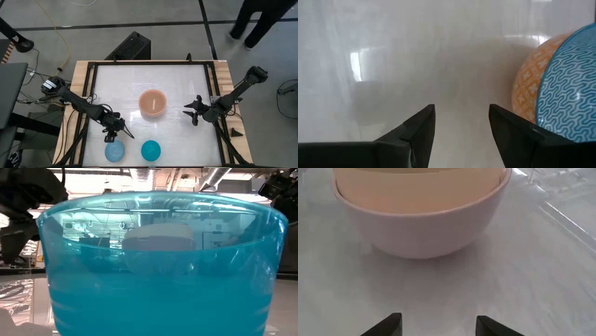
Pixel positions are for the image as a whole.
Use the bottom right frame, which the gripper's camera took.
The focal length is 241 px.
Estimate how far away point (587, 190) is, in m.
0.360
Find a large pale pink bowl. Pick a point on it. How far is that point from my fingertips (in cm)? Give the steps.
Where the fingertips would meet: at (439, 324), depth ≈ 10.9 cm
Large pale pink bowl: at (423, 230), depth ≈ 20.8 cm
Forward = object depth - fingertip depth = 20.8 - 10.9 = 9.9 cm
Right of the fingertips ≈ -0.5 cm
Down from the fingertips ≈ -6.4 cm
Total distance = √(forward² + right² + down²) = √(9.9² + (-0.5)² + (-6.4)²) = 11.8 cm
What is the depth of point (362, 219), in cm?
21.7
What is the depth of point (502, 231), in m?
0.309
